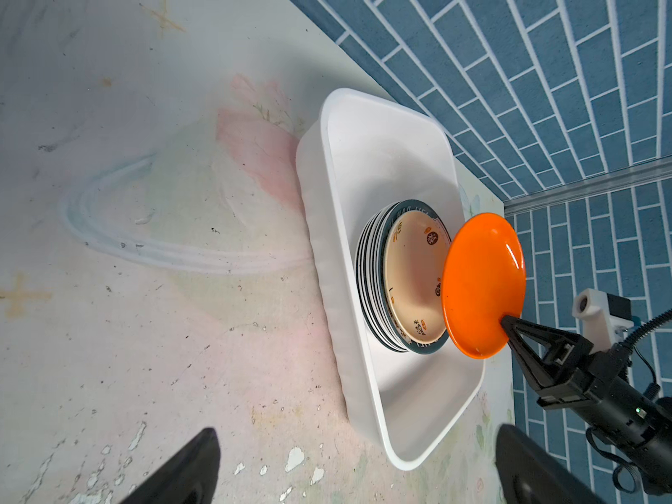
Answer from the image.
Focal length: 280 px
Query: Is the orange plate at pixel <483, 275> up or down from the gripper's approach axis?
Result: down
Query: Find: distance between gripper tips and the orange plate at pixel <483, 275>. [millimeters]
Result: 282
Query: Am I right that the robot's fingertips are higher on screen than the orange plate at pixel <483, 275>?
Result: no
